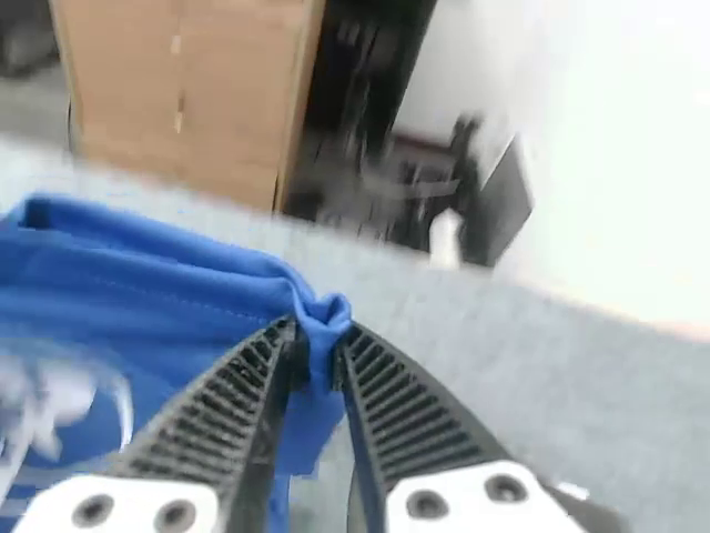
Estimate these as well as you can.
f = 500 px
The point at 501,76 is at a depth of 151 centimetres.
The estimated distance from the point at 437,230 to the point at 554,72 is 48 centimetres.
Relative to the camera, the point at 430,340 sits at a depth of 45 centimetres.
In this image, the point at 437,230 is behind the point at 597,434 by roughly 100 centimetres.
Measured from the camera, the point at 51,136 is 163 centimetres away.
